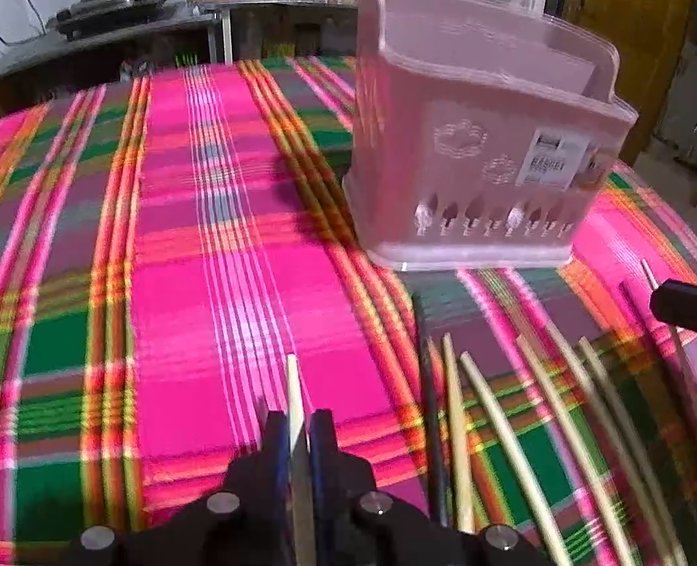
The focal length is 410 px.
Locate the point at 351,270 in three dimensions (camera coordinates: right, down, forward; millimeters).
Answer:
(2, -7, 215)

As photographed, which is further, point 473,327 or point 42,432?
point 473,327

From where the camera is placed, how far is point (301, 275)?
20.8cm

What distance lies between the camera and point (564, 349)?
0.636 ft

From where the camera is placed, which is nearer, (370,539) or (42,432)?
(370,539)

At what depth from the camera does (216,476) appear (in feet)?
0.439

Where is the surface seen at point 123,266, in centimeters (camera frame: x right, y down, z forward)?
(-12.2, -1.1, 19.9)

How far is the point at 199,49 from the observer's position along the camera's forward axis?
0.927m

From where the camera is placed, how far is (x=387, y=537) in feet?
0.220

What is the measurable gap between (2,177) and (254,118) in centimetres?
24.0

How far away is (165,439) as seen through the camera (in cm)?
14.0

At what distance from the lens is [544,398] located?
6.85 inches

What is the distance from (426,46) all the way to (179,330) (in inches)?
7.22

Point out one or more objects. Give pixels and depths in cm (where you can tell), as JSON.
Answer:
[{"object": "pink utensil basket", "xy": [482, 141], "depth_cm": 17.2}, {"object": "pale chopstick", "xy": [294, 392]}, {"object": "plaid tablecloth", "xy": [71, 293], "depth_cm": 18.3}]

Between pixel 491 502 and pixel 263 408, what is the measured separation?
0.101 metres

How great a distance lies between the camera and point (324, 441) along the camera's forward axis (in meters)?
0.100

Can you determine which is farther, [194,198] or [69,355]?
[194,198]

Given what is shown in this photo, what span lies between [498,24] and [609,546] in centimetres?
29.0
